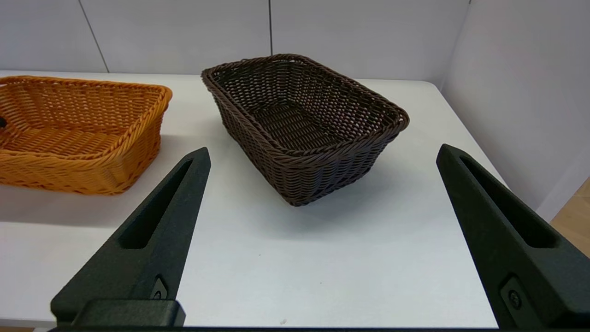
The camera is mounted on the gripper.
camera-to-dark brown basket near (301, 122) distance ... 51.0 cm.
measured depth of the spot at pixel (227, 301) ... 27.4 cm.
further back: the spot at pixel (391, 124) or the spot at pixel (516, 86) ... The spot at pixel (516, 86).
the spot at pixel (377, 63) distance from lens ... 65.2 cm.
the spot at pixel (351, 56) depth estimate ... 64.6 cm.
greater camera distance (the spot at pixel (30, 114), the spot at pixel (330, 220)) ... The spot at pixel (30, 114).
